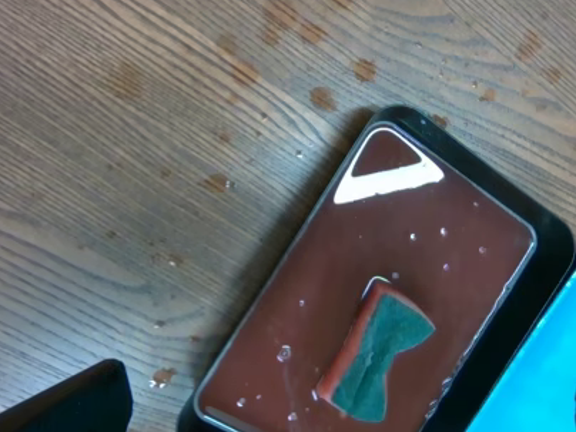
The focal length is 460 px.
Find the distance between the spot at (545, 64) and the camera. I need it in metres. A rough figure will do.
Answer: The spot at (545, 64) sits about 0.34 m away.
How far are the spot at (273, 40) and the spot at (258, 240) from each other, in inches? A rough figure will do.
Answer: Roughly 5 in in a straight line.
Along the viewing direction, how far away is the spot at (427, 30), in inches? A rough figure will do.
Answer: Estimated at 13 in.
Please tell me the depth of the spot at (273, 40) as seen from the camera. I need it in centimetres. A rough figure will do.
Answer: 32 cm, roughly.
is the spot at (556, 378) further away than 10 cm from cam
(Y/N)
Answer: Y
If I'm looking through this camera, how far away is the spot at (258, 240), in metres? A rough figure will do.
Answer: 0.34 m from the camera.
